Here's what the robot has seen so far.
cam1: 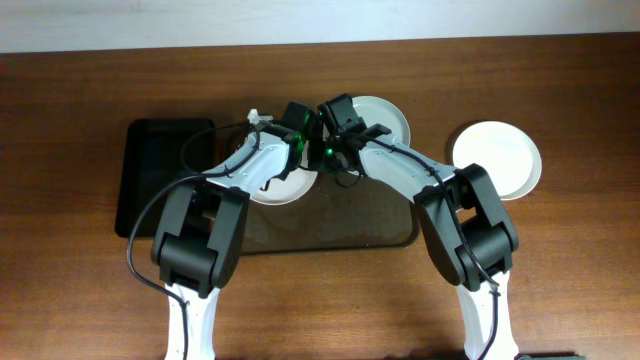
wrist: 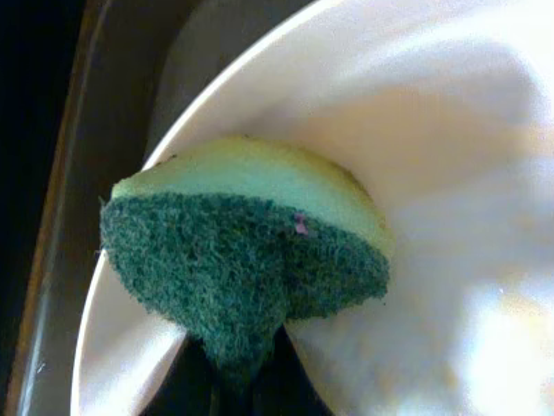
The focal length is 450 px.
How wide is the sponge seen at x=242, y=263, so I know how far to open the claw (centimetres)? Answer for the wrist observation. About 4.9 centimetres, judging by the image.
